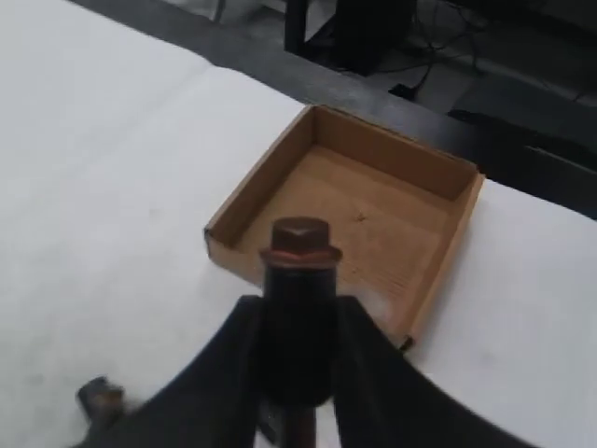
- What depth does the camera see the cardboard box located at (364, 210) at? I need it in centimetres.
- roughly 38.7 cm
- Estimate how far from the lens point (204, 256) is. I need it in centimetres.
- roughly 34.8 cm
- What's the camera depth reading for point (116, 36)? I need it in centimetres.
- roughly 50.8 cm
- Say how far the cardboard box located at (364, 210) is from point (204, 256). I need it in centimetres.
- roughly 13.7 cm
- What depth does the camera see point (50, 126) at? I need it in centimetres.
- roughly 41.8 cm
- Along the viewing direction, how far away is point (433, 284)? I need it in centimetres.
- roughly 30.4 cm
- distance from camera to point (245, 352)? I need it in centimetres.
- roughly 8.8 cm
